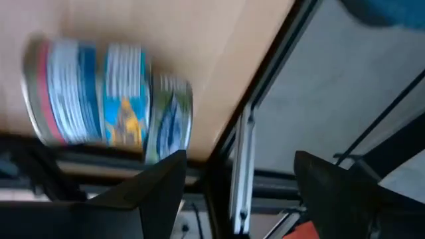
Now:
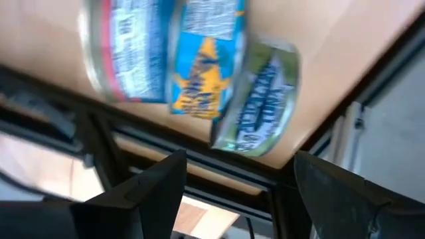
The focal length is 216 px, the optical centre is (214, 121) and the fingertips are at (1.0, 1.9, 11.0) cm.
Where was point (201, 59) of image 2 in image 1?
[122, 112]
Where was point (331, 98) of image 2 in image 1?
[230, 104]
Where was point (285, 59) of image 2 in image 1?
[181, 97]
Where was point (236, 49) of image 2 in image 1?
[145, 102]
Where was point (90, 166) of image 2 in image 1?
[41, 195]
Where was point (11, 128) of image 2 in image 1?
out of view
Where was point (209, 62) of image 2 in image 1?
[128, 113]
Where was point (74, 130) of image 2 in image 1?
[17, 168]
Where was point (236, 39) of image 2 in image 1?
[144, 94]
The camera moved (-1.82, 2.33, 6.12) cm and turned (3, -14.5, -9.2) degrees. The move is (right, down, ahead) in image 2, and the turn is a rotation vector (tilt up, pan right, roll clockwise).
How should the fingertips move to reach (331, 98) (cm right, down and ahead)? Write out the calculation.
Match in image 1: (230, 104)
Lens distortion: small
Corrected for the turn = (230, 104) rotated by (-3, 14.5, 9.2) degrees = (289, 122)
Disparity in x = 289 - 331 = -42 px
Pixels from centre = 289 - 214 = 75 px
Depth = (focal length × move right - pixels from centre × move ahead) / disparity = (216 × (-1.82) - 75 × 6.12) / (-42) = (-393.12 - 459) / (-42) = -852.12 / (-42) = 20.3 cm
Right of the camera = (x - centre x) × depth / focal length = (331 - 214) × 20.3 / 216 = 11.0 cm
Down from the camera = (y - centre y) × depth / focal length = (98 - 121) × 20.3 / 216 = -2.2 cm
Offset = (right, down, depth) - fingertips = (11.0, -2.2, 20.3) - (1.0, 1.9, 11.0) = (10.0, -4.1, 9.3) cm
Between the fingers? no
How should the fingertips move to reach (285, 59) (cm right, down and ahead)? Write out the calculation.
Match in image 1: (181, 97)
Lens distortion: small
Corrected for the turn = (181, 97) rotated by (-3, 14.5, 9.2) degrees = (239, 108)
Disparity in y = 108 - 59 = 49 px
Pixels from centre = 108 - 121 = -13 px
Depth = (focal length × move down - pixels from centre × move ahead) / disparity = (216 × 2.33 - (-13) × 6.12) / 49 = (503.28 - (-79.56)) / 49 = 582.84 / 49 = 11.9 cm
Right of the camera = (x - centre x) × depth / focal length = (285 - 214) × 11.9 / 216 = 3.9 cm
Down from the camera = (y - centre y) × depth / focal length = (59 - 121) × 11.9 / 216 = -3.4 cm
Offset = (right, down, depth) - fingertips = (3.9, -3.4, 11.9) - (1.0, 1.9, 11.0) = (2.9, -5.3, 0.9) cm
Between the fingers? no
